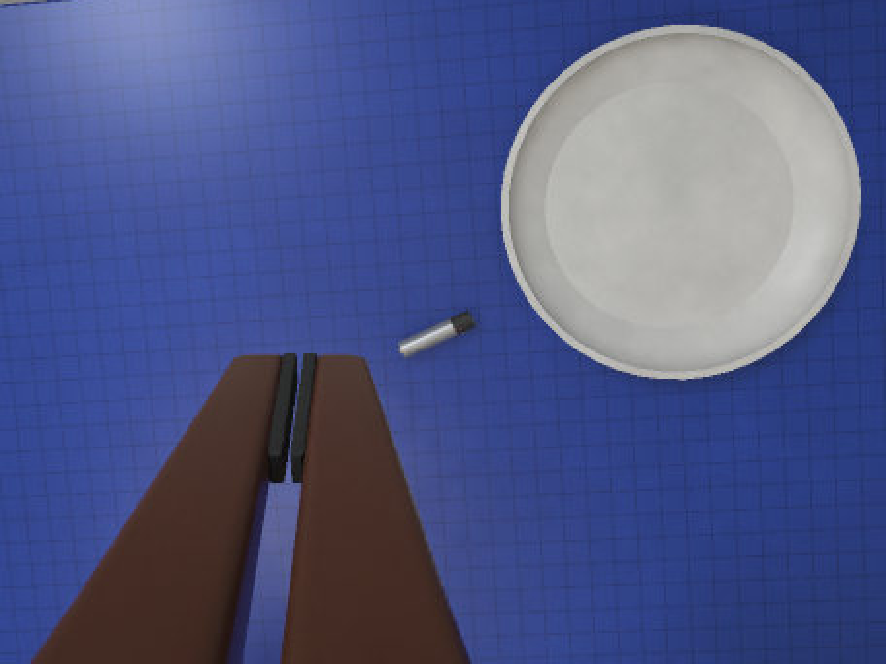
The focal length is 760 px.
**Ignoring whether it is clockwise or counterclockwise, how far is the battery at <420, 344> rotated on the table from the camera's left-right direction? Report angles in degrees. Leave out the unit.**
25

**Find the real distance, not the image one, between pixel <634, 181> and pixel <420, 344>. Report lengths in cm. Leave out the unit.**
14.9

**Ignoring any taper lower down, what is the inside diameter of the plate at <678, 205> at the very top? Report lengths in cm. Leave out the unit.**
17.9

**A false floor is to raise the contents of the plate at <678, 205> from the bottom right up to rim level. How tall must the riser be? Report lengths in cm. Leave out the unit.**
1.7

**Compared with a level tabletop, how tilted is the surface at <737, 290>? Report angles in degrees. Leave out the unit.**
0

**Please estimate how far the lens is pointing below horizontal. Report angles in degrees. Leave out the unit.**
83

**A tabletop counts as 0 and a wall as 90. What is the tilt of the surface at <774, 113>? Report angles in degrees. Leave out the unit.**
25

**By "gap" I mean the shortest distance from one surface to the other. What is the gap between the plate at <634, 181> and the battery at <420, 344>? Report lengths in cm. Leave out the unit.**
3.2

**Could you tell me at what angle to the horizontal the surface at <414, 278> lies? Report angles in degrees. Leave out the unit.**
0

